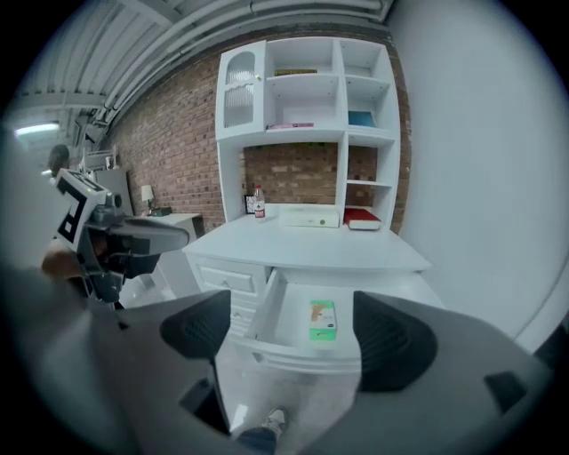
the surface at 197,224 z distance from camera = 126.6 cm
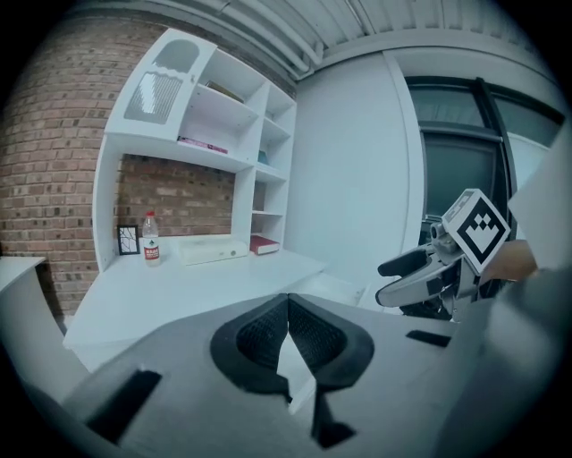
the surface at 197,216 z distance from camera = 79.2 cm
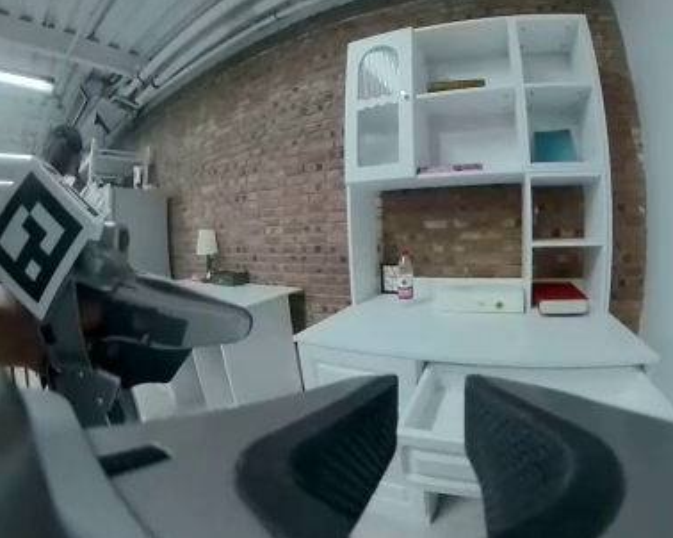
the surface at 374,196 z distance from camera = 128.8 cm
